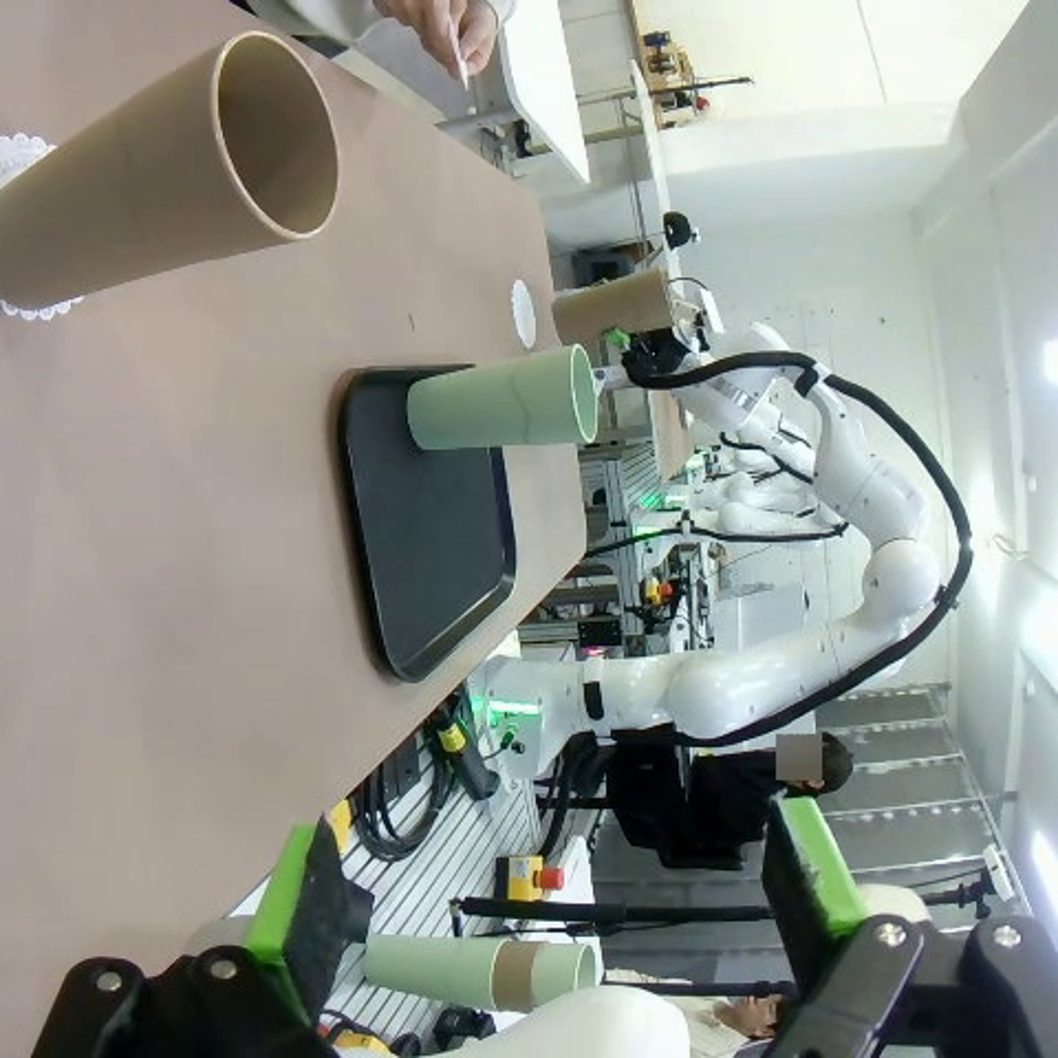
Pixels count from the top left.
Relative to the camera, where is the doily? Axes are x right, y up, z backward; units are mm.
(-250, 182, -295)
